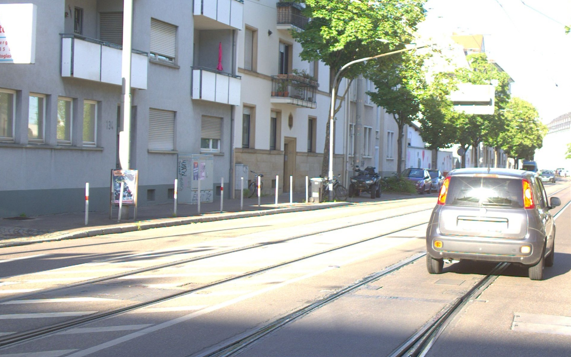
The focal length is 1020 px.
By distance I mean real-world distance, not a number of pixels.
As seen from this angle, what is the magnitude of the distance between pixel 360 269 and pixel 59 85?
532 inches

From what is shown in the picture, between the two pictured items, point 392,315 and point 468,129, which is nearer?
point 392,315

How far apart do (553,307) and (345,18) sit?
1122 inches

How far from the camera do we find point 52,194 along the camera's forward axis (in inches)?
1021

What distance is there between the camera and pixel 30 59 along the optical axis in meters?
22.6

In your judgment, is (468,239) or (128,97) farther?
(128,97)

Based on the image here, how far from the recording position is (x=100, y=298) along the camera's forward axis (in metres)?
11.1

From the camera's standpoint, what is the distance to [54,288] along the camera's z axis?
11.8 metres

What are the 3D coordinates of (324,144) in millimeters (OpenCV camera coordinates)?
(1898, -1656, 50305)

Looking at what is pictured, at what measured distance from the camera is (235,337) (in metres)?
8.94

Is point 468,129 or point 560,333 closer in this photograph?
point 560,333

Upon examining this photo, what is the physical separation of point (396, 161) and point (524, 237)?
176ft

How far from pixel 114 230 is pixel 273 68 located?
20.5m

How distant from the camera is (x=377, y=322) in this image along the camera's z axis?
1002cm

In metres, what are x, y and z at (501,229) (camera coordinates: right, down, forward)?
(2.85, 0.67, 13.54)

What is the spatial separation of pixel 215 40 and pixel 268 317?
96.8 feet

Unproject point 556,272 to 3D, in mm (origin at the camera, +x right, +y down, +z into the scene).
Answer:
(4104, 1421, 15551)

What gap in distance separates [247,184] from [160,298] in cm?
2800

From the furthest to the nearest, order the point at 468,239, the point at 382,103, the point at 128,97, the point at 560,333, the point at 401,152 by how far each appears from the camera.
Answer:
the point at 401,152
the point at 382,103
the point at 128,97
the point at 468,239
the point at 560,333

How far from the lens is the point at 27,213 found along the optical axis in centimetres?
2484

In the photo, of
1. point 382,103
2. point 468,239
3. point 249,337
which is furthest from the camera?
point 382,103

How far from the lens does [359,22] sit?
129 feet

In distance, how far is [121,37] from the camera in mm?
31091
